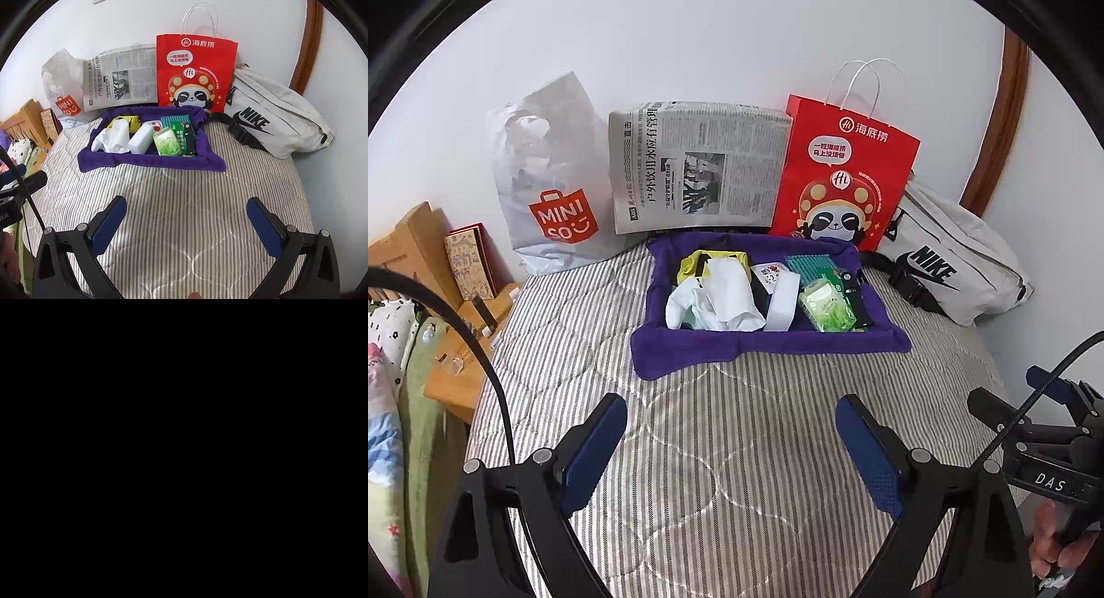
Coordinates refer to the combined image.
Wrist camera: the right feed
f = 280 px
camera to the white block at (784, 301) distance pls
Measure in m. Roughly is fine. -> 0.34 m
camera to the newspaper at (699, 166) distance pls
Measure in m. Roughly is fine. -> 0.38 m
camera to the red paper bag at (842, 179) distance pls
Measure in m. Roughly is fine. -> 0.40 m
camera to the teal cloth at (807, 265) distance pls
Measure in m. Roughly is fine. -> 0.45 m
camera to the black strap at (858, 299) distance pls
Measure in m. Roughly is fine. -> 0.40 m
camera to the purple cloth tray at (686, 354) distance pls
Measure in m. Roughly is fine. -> 0.33 m
